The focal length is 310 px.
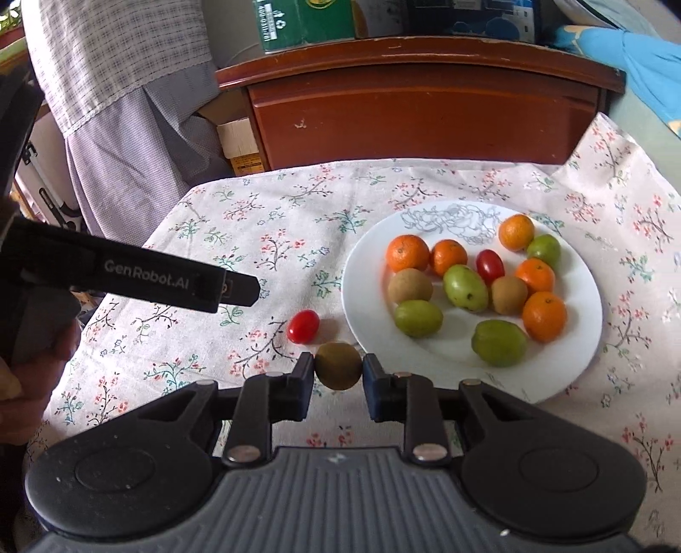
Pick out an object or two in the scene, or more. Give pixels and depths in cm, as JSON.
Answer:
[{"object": "plate", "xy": [370, 272], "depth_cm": 24.4}, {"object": "worktop", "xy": [256, 221], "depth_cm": 35.1}]

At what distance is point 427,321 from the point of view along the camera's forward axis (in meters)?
0.194

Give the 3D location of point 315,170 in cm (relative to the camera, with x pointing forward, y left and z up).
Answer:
(39.2, 2.7, 15.0)

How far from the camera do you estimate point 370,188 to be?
1.128 ft

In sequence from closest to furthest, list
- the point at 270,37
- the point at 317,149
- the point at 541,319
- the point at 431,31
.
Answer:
the point at 541,319, the point at 270,37, the point at 317,149, the point at 431,31

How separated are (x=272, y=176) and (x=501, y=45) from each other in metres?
0.331

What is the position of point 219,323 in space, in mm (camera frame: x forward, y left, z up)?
(251, 97, -32)

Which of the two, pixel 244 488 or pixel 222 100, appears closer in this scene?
pixel 244 488

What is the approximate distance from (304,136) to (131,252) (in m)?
0.333

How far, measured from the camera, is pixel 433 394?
3.25 inches

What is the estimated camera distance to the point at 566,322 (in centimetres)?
18.2

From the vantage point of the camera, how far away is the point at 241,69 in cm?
30.3

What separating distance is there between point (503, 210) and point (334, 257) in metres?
0.171

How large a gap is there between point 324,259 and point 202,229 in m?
0.182

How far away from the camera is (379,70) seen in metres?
0.287

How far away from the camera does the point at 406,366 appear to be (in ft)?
0.599

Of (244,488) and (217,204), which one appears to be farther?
(217,204)

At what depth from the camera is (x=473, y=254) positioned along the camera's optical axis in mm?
251
